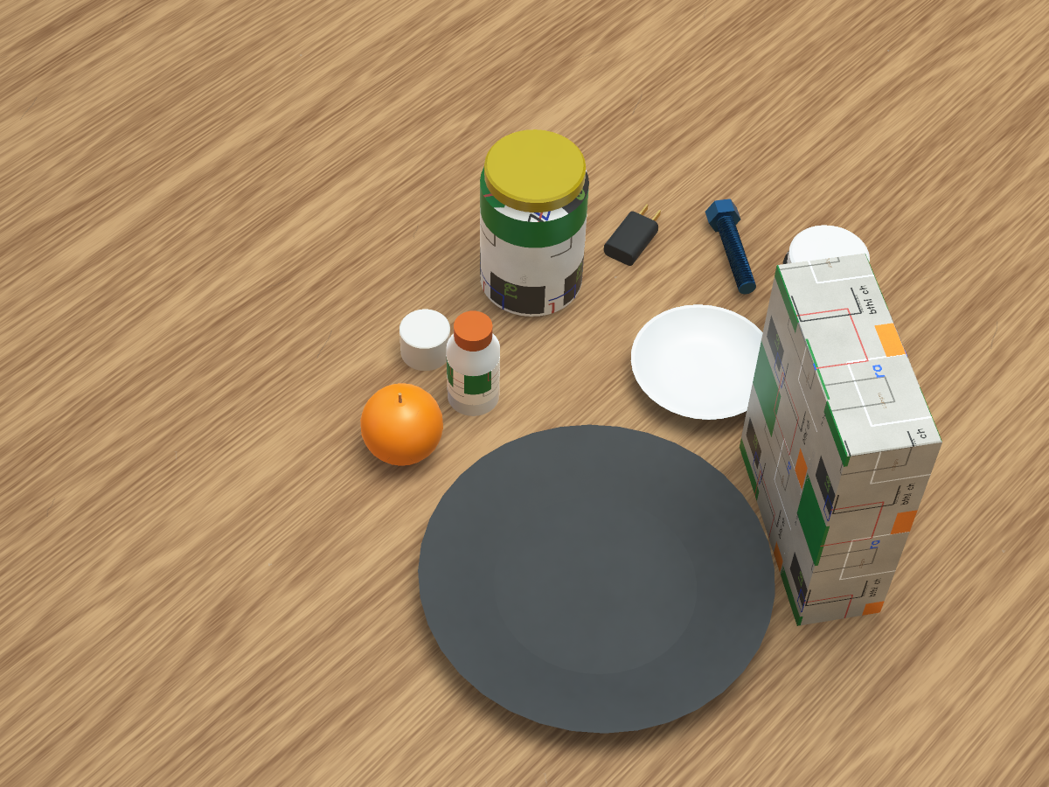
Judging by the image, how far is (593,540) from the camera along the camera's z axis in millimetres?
1342

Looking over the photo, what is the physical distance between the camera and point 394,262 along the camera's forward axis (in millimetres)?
1511

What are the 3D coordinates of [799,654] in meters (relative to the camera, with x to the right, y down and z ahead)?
(0.202, 0.192, 1.292)

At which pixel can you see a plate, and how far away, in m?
(596,579), 1.322 m

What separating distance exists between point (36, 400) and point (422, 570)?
1.180ft

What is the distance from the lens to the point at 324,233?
1.530 meters

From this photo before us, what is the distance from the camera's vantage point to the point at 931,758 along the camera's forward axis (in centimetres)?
124.4

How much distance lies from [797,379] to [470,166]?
0.479 meters

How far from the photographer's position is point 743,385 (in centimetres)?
143.3

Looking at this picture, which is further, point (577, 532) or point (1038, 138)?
point (1038, 138)

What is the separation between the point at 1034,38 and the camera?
169.8 cm

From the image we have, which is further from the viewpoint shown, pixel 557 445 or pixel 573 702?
pixel 557 445

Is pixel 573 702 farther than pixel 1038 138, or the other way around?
pixel 1038 138

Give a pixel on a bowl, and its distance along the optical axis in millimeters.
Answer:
(698, 360), 1448 millimeters

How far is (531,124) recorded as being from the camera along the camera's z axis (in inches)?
63.55

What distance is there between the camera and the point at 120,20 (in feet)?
5.535

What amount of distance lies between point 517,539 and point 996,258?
510 millimetres

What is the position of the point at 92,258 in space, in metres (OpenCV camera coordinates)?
(-0.370, -0.116, 1.507)

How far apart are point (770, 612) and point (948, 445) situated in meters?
0.232
